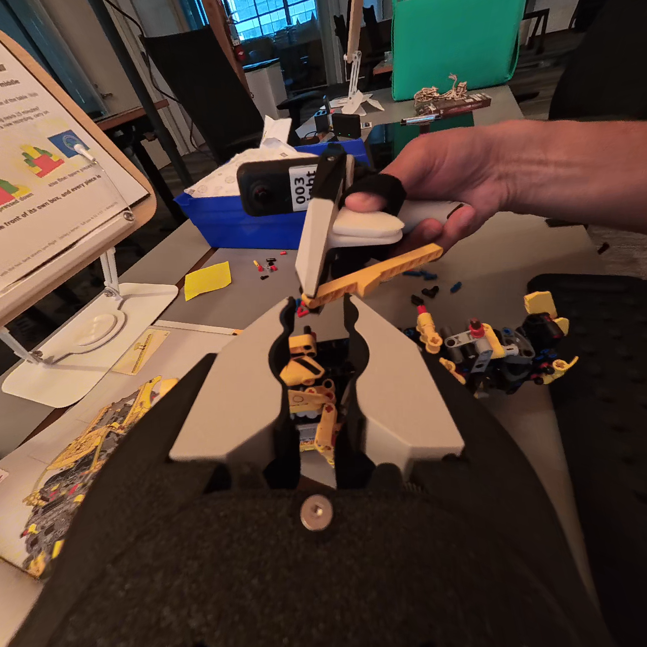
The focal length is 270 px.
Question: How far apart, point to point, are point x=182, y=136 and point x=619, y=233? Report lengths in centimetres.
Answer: 518.5 centimetres

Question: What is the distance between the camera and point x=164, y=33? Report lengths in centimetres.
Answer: 394.8 centimetres

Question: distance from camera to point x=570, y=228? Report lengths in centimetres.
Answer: 36.9 centimetres

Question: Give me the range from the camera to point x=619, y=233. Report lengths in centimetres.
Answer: 131.9 centimetres

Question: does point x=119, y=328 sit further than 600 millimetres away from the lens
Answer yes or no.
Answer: no

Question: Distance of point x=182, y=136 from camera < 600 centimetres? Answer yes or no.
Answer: yes

